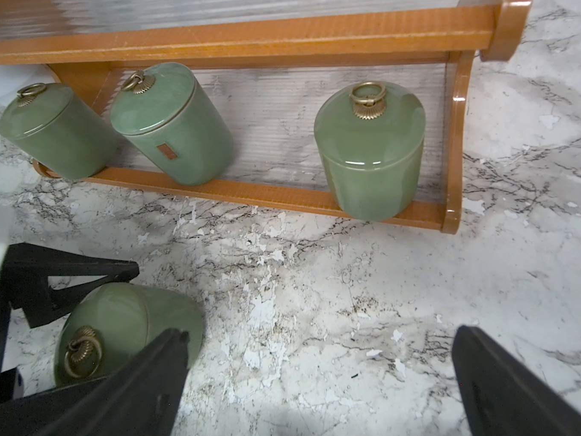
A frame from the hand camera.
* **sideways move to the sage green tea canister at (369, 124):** 30 millimeters to the right.
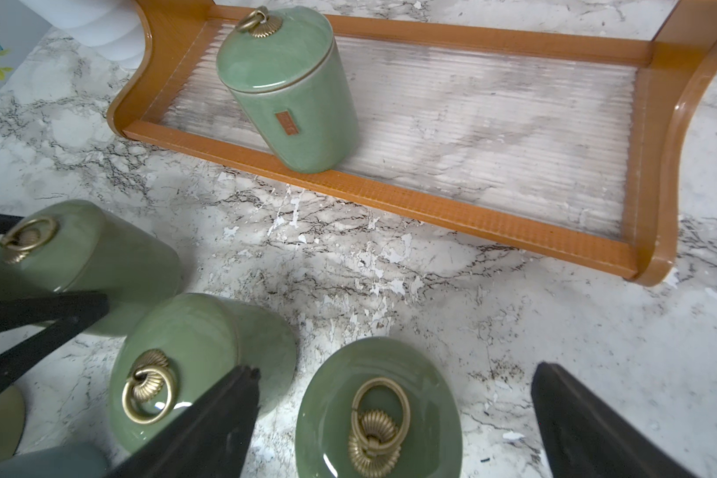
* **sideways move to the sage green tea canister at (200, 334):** 103 millimeters to the left.
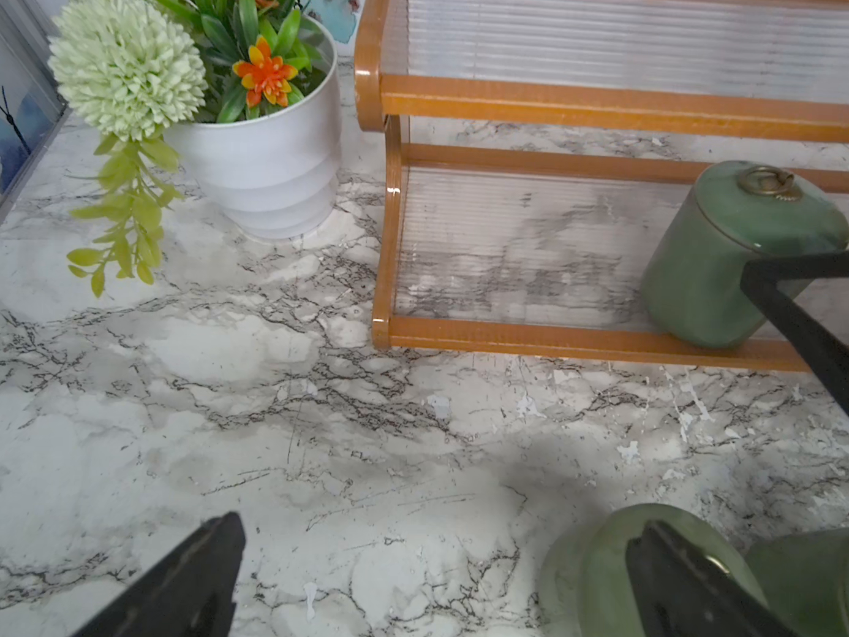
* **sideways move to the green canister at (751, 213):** 170 millimeters to the right.
